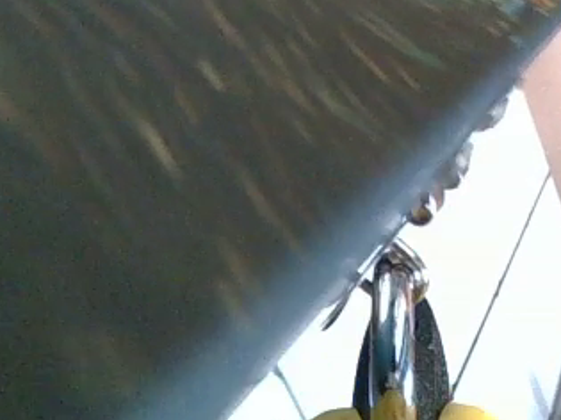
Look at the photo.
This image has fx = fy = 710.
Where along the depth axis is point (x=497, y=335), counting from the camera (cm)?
39.2
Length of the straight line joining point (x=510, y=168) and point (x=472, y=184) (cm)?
8.1
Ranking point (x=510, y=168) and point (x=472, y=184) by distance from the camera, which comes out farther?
point (x=510, y=168)
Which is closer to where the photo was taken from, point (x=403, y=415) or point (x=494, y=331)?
point (x=403, y=415)
